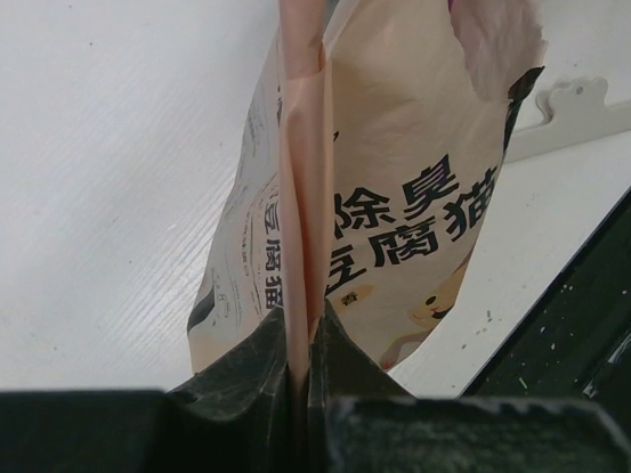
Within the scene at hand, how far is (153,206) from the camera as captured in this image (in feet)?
1.166

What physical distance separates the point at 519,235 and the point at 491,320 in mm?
67

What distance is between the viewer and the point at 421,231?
18.4cm

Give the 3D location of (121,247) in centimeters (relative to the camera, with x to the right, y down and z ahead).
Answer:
(-13.8, 0.8, 35.3)

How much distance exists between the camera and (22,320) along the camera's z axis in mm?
349

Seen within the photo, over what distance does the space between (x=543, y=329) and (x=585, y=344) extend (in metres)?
0.034

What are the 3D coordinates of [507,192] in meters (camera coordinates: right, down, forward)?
(0.142, -0.033, 0.363)

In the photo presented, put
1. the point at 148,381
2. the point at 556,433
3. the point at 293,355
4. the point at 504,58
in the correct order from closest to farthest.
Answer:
1. the point at 556,433
2. the point at 293,355
3. the point at 504,58
4. the point at 148,381

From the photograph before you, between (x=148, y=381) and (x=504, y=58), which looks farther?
(x=148, y=381)

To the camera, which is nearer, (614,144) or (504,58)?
(504,58)

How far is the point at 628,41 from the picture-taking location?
371mm

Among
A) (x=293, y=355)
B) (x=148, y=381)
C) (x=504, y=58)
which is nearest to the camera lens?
(x=293, y=355)

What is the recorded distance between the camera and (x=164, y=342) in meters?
0.351

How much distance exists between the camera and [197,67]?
14.21 inches

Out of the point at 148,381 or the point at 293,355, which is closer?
the point at 293,355

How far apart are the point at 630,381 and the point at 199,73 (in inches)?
15.31

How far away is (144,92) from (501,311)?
0.304 metres

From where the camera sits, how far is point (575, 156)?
1.200 ft

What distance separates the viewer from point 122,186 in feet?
1.166

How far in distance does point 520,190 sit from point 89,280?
1.046 ft

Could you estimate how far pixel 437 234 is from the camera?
187 mm

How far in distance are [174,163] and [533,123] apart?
265 mm

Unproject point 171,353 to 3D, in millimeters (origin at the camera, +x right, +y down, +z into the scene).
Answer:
(-102, 83, 351)
